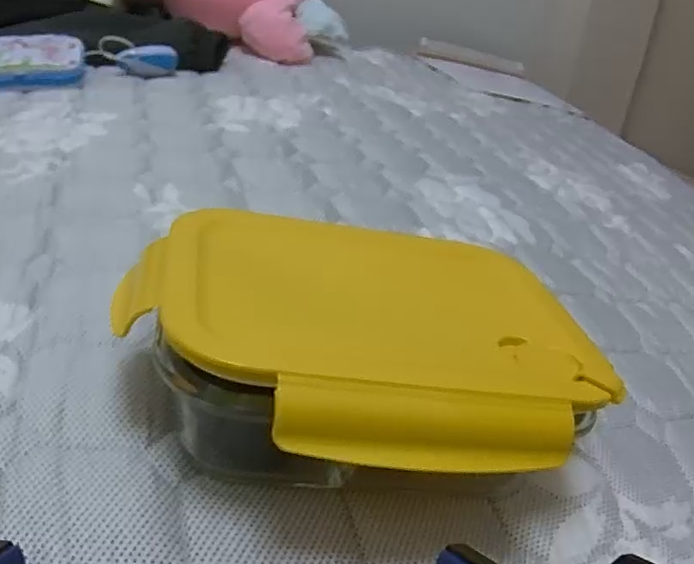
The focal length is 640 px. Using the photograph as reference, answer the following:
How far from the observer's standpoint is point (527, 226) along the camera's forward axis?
0.595m

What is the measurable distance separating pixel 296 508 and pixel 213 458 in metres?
0.039

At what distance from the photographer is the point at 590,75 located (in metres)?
1.557

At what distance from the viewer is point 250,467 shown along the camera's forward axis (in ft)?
0.809

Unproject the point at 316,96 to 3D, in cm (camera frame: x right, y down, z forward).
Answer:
(-3.4, -25.0, 84.1)

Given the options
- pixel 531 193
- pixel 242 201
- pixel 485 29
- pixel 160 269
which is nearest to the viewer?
pixel 160 269

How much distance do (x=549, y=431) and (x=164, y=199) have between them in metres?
0.342

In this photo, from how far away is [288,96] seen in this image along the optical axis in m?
0.819

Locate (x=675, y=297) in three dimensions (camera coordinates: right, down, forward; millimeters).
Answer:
(314, 2, 558)

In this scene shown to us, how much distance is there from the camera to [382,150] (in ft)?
2.270

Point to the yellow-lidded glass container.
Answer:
(356, 350)

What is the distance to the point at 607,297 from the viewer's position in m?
0.509

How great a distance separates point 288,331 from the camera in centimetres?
24.1

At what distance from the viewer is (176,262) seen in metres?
0.263

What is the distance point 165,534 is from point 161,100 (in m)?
0.591

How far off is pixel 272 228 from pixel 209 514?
0.142 meters

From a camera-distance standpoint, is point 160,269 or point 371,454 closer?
point 371,454

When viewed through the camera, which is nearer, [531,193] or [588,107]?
[531,193]
